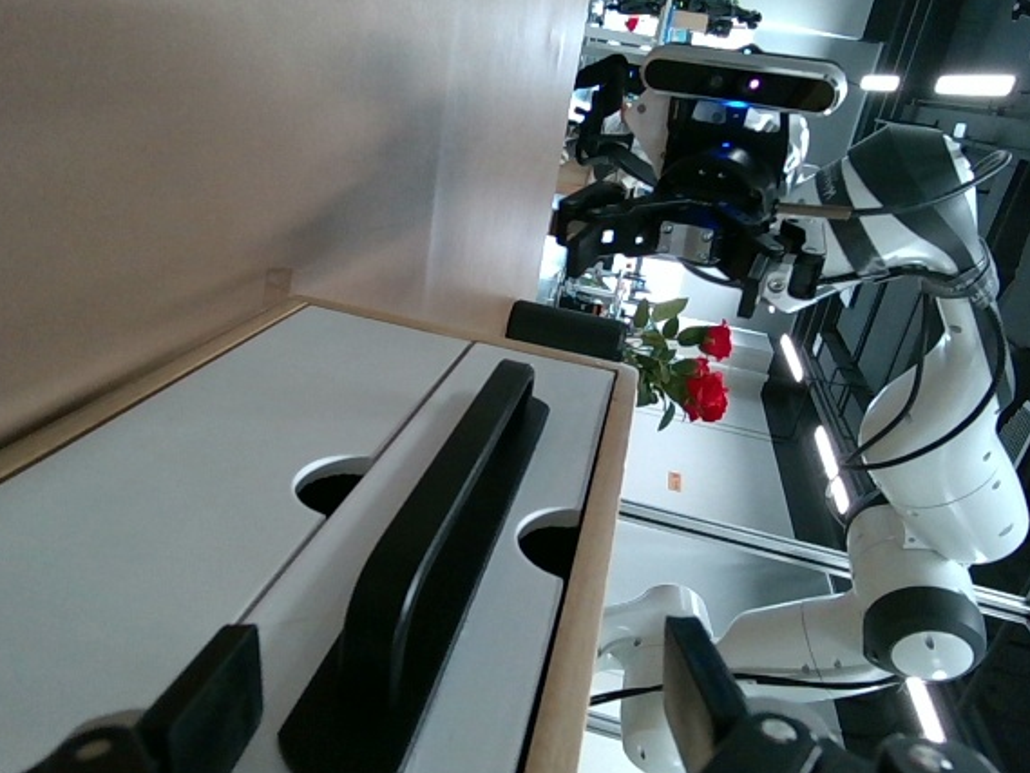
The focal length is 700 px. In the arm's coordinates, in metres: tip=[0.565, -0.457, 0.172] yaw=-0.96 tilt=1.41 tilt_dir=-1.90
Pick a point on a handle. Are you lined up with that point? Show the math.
Handle: at (350, 728)
Spot straight below the gripper: (408, 619)
Error right in the picture ≈ -0.026 m
Error up in the picture ≈ -0.005 m
Picture right, in the arm's axes = (cos(yaw), sin(yaw)) = (cos(-0.96), sin(-0.96)) = (0.574, -0.819)
Picture up, in the arm's axes = (-sin(yaw), cos(yaw)) = (0.819, 0.574)
Move = error right × picture right + error up × picture up = -0.026 × (0.574, -0.819) + (-0.005) × (0.819, 0.574) = (-0.019, 0.018) m
Target = tip + move = (0.565, -0.457) + (-0.019, 0.018) = (0.546, -0.439) m
Distance to move = √((-0.019)² + 0.018²) = 0.026 m
Lined up (within 0.02 m)? 0.026 ≥ 0.02, so no
